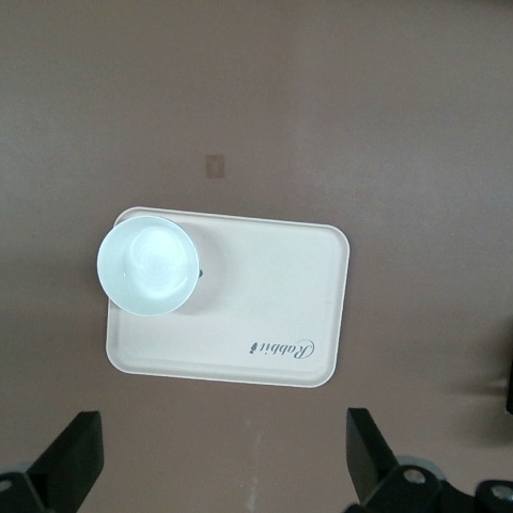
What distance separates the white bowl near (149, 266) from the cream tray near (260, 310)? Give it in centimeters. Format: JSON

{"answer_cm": 15.6}

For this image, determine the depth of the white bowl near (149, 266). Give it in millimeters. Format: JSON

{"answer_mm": 525}

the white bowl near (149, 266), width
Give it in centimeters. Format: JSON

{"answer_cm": 11.9}

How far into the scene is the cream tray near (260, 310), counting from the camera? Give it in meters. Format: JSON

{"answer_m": 0.556}

